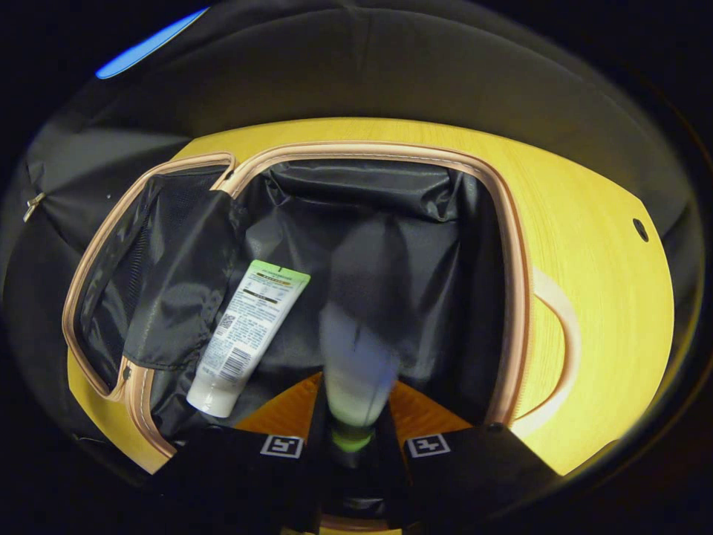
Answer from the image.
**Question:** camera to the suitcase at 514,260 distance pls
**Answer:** 117mm

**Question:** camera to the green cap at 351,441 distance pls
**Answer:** 84mm

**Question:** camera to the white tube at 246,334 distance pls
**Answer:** 153mm

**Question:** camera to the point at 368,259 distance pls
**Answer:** 200mm

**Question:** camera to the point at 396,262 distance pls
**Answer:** 196mm

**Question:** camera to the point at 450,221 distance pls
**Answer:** 201mm

